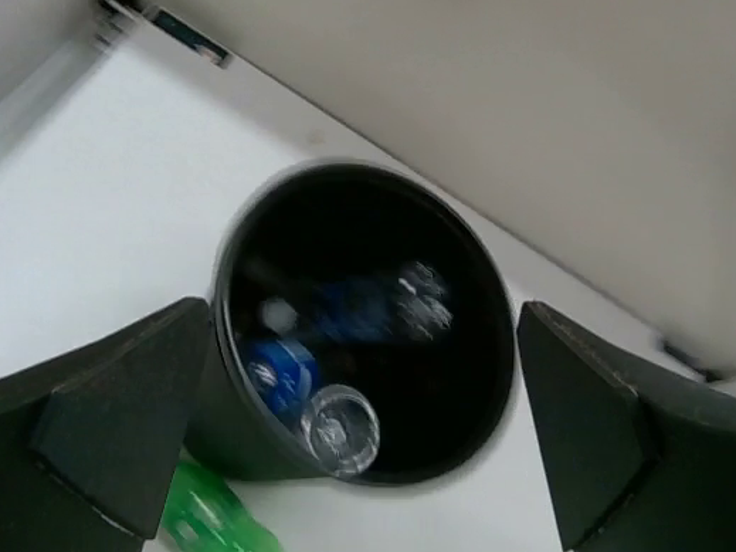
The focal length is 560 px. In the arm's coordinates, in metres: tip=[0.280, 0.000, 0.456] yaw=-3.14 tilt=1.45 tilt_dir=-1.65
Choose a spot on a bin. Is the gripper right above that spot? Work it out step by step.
Bin: at (243, 436)
Spot straight below the gripper: (82, 491)
Gap right in the picture ≈ 0.060 m
Gap up in the picture ≈ 0.017 m
Picture right, in the arm's axes = (cos(yaw), sin(yaw)) = (cos(-3.14), sin(-3.14)) = (-1.000, -0.002)
Picture up, in the arm's axes = (-sin(yaw), cos(yaw)) = (0.002, -1.000)
Move = gap right × picture right + gap up × picture up = 0.060 × (-1.000, -0.002) + 0.017 × (0.002, -1.000) = (-0.060, -0.017) m
New position = tip + move = (0.280, 0.000) + (-0.060, -0.017) = (0.220, -0.017) m
Distance to move = √((-0.060)² + (-0.017)²) = 0.062 m
Lined up (within 0.02 m)? 0.062 ≥ 0.02, so no
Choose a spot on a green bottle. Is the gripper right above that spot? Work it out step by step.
Green bottle: at (214, 535)
Spot straight below the gripper: (82, 491)
Gap right in the picture ≈ 0.101 m
Gap up in the picture ≈ -0.032 m
Picture right, in the arm's axes = (cos(yaw), sin(yaw)) = (cos(-3.14), sin(-3.14)) = (-1.000, -0.002)
Picture up, in the arm's axes = (-sin(yaw), cos(yaw)) = (0.002, -1.000)
Move = gap right × picture right + gap up × picture up = 0.101 × (-1.000, -0.002) + (-0.032) × (0.002, -1.000) = (-0.101, 0.032) m
New position = tip + move = (0.280, 0.000) + (-0.101, 0.032) = (0.179, 0.032) m
Distance to move = √((-0.101)² + 0.032²) = 0.106 m
Lined up (within 0.02 m)? 0.106 ≥ 0.02, so no
